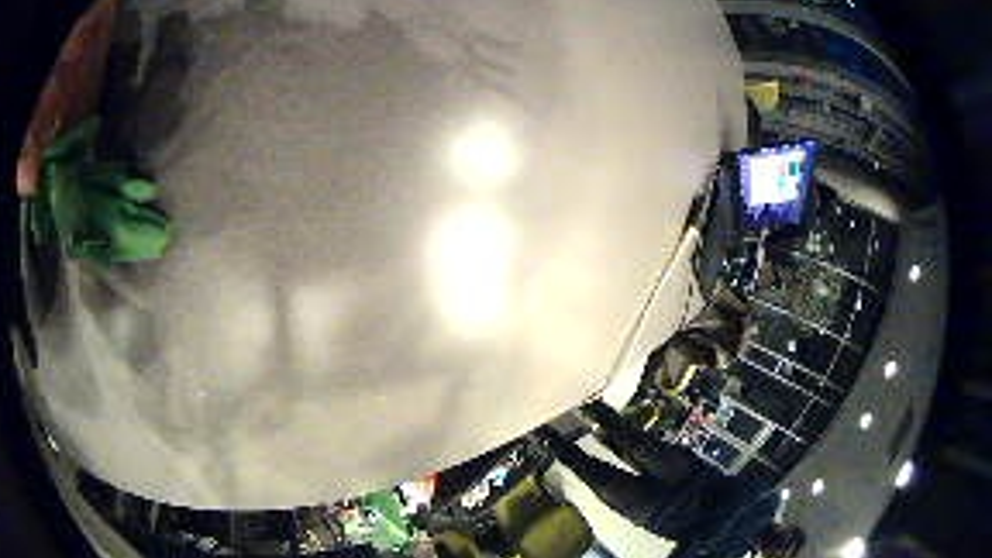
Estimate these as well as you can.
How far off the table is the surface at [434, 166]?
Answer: 0.0 centimetres.
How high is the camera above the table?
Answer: 12.0 centimetres.
